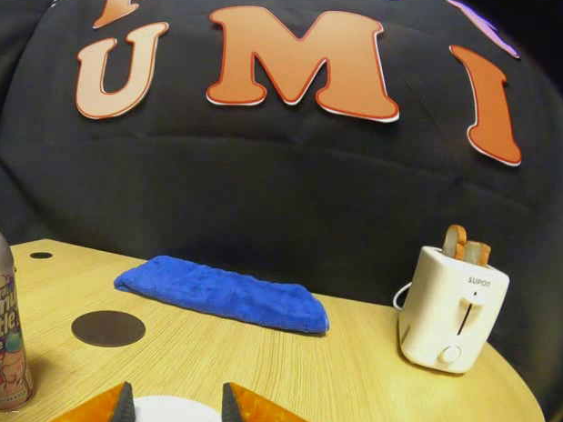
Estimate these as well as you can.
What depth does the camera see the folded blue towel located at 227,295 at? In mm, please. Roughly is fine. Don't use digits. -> four hundred twenty-nine millimetres
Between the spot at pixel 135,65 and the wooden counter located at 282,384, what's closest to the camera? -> the wooden counter located at 282,384
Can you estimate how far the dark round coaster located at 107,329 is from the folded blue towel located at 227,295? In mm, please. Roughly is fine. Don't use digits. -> two hundred millimetres
